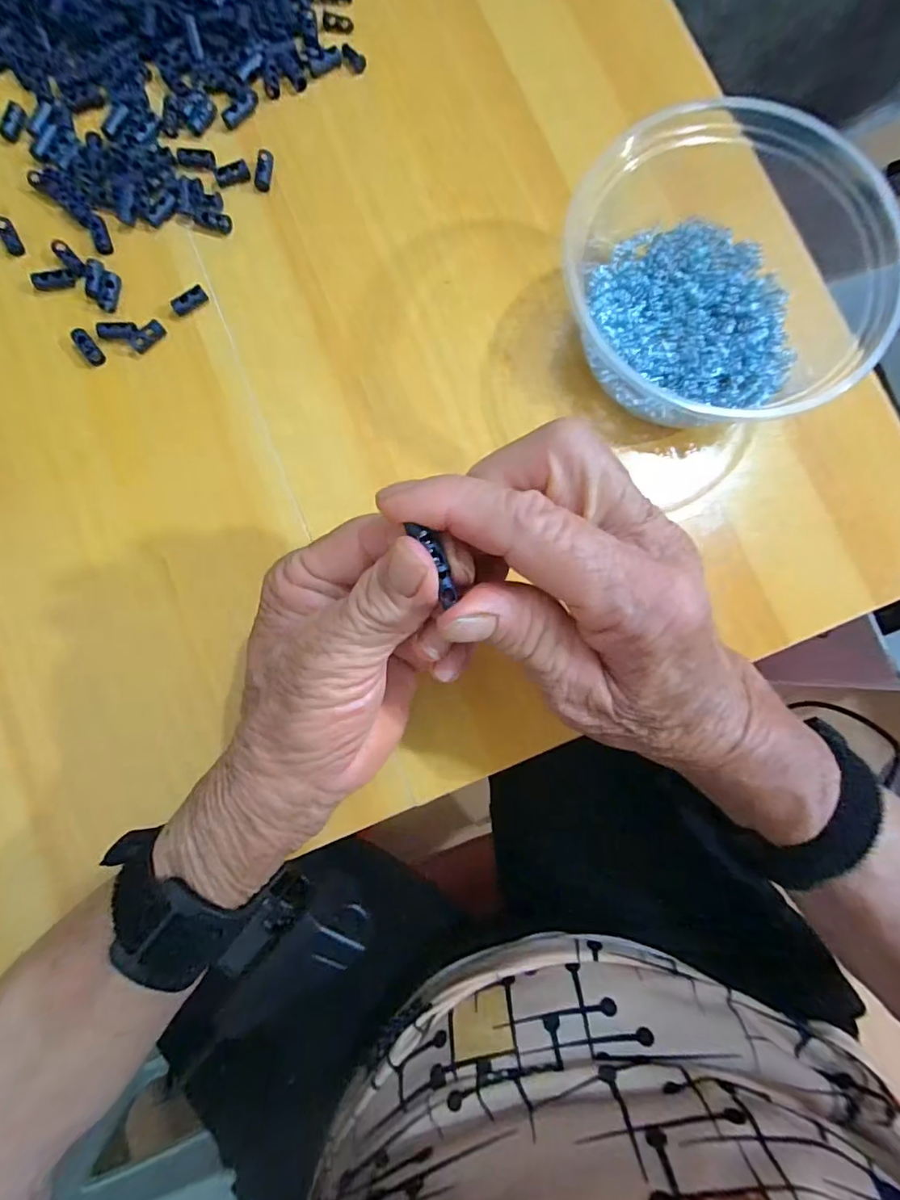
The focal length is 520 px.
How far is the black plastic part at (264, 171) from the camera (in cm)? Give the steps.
Endpoints: (267, 150), (261, 193)
Actual size: about 2.3 cm
Size in pixels = sqrt((267 - 261)^2 + (193 - 150)^2) = 43 px
Depth = focal length * actual size / size in pixels = 520 * 2.3 / 43 = 27.8 cm
